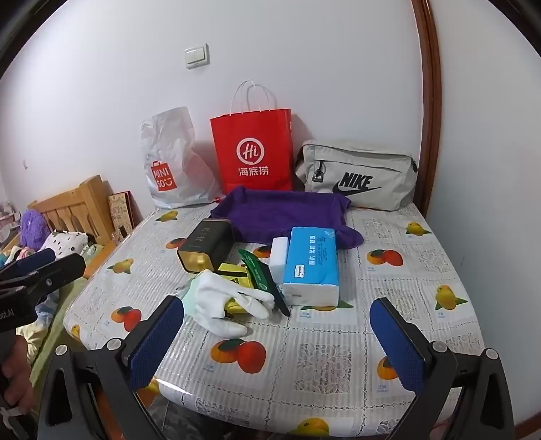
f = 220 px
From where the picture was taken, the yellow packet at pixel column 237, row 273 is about 37.9cm away.
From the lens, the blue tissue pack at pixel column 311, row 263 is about 35.0cm away.
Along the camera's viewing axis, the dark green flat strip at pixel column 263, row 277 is 39.2cm out.
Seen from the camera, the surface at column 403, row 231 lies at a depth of 49.3cm.
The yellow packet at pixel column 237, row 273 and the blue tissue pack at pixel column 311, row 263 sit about 13.2cm from each other.
